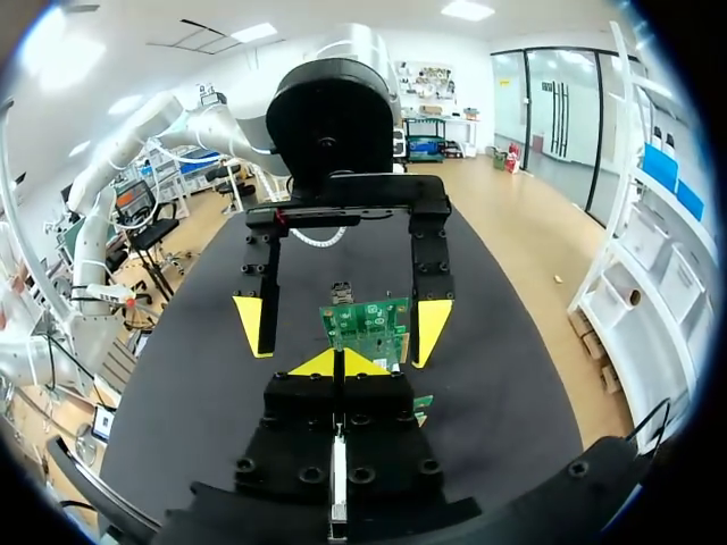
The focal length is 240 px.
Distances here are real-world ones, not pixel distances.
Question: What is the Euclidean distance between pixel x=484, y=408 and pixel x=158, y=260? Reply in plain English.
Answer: The estimated distance from pixel x=158, y=260 to pixel x=484, y=408 is 2743 millimetres.

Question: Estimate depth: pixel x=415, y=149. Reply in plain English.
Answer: The camera is separated from pixel x=415, y=149 by 3448 millimetres.

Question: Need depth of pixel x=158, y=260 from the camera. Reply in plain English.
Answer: The depth of pixel x=158, y=260 is 1921 millimetres.

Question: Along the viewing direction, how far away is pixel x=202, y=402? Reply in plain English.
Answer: From where the picture was taken, pixel x=202, y=402 is about 245 millimetres away.

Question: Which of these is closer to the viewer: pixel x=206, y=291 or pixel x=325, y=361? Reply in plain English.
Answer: Of pixel x=206, y=291 and pixel x=325, y=361, nearest the camera position is pixel x=325, y=361.

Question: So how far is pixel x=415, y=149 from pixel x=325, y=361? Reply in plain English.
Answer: Measured in 3D, the distance from pixel x=415, y=149 to pixel x=325, y=361 is 4002 millimetres.

